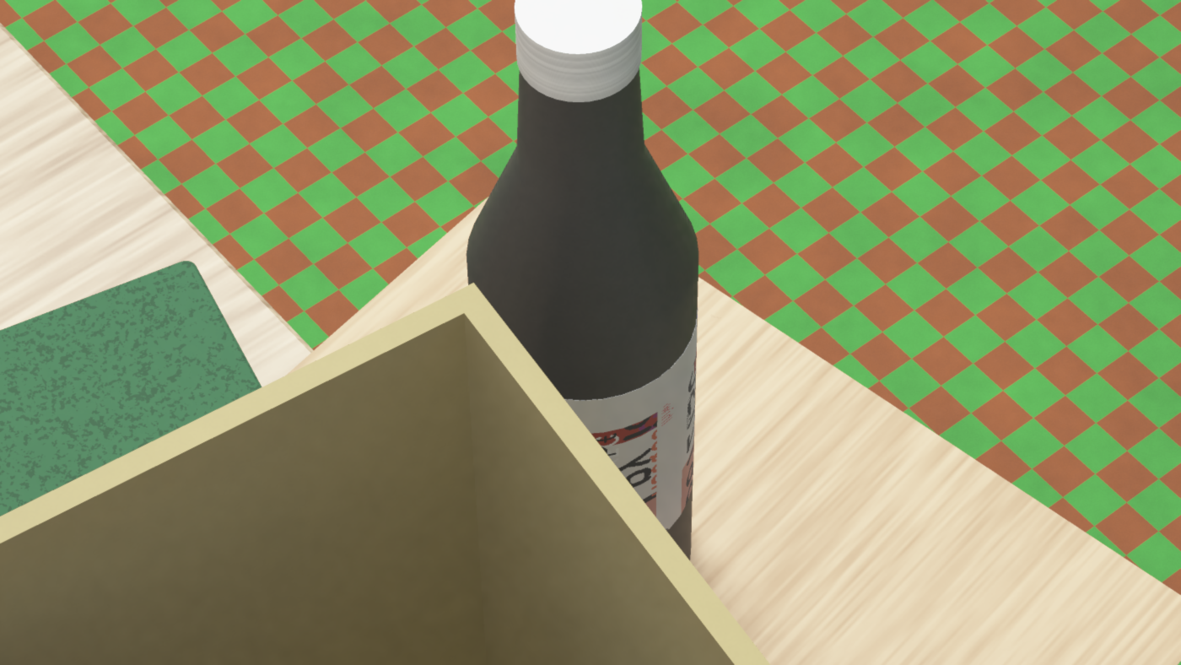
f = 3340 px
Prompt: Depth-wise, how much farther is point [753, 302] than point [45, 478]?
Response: roughly 1.00m

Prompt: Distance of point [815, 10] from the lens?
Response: roughly 2.08m

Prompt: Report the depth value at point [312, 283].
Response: roughly 1.95m

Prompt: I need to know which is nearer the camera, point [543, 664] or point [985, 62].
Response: point [543, 664]

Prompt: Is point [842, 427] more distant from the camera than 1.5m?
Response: no

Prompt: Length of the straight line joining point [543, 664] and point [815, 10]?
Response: roughly 1.23m

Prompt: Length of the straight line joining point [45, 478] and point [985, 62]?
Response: roughly 1.20m

